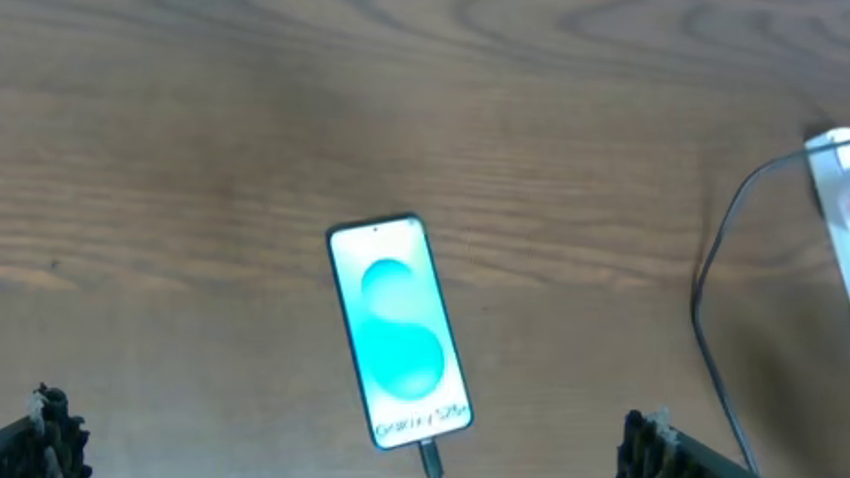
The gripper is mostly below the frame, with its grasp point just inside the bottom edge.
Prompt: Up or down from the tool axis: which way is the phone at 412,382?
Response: down

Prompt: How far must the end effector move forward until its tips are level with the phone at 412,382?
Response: 26.2 cm

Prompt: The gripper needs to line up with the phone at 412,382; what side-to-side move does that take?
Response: right by 4.1 cm

